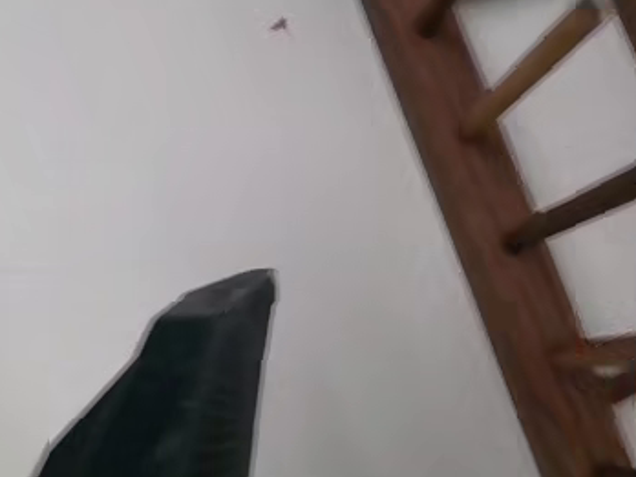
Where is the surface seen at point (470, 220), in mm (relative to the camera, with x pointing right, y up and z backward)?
(45, 5, -213)

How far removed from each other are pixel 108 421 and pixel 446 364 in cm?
16.7

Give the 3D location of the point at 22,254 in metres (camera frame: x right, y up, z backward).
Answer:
(-0.080, -0.004, -0.207)

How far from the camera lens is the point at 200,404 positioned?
72mm

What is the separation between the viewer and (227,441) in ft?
0.260

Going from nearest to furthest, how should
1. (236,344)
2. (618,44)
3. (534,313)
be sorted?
(236,344)
(534,313)
(618,44)

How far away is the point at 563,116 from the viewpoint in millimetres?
257

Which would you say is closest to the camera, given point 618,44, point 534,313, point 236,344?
point 236,344

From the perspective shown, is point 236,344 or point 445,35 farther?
point 445,35

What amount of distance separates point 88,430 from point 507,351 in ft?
0.527

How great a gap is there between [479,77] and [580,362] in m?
0.093

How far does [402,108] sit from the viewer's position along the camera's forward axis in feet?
0.768

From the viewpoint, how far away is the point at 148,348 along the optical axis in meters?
0.080

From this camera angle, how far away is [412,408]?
22.0cm

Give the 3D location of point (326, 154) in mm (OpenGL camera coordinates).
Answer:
(3, 27, -234)

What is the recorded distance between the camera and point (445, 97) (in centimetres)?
22.1

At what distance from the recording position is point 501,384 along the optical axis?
0.226 m

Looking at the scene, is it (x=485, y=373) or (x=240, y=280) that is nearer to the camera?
(x=240, y=280)

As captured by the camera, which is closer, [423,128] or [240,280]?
[240,280]

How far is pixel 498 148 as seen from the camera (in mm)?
219

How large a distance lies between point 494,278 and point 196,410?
0.152 metres

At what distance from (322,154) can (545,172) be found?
0.079 metres

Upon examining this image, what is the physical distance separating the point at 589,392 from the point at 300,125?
120 mm
